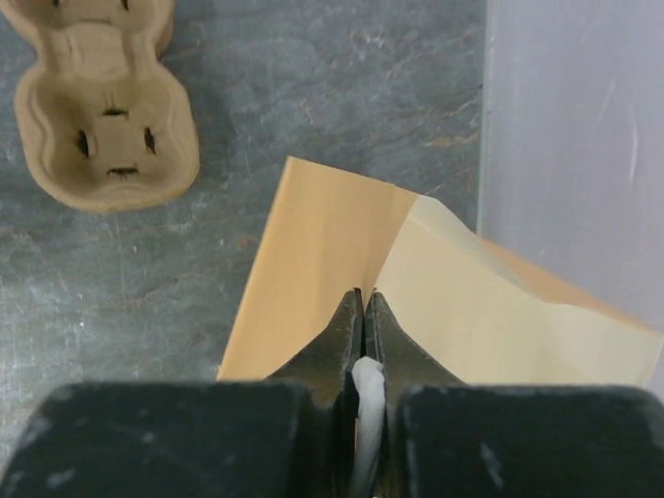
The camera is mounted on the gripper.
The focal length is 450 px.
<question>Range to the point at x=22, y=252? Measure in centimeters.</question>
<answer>Approximately 38.2cm</answer>
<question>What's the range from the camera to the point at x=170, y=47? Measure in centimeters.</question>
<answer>Approximately 40.6cm</answer>
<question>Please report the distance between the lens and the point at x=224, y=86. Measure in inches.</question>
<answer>Approximately 16.6in</answer>
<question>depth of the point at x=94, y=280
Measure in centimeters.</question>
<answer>Approximately 39.9cm</answer>
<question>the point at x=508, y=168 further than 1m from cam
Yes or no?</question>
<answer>No</answer>
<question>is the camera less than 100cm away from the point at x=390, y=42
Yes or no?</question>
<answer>Yes</answer>
